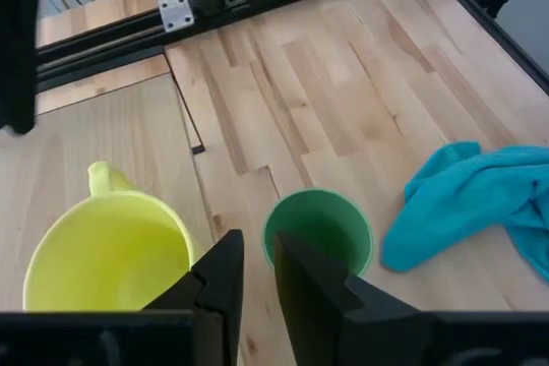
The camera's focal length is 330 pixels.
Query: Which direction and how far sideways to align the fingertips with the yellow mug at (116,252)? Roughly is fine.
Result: Left: 8cm.
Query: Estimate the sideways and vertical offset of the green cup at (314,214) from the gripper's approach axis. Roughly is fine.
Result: Right: 7cm, down: 8cm.
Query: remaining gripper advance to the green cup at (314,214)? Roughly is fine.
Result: 19cm.
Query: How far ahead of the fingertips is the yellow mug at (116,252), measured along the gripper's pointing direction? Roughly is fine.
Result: 8cm.
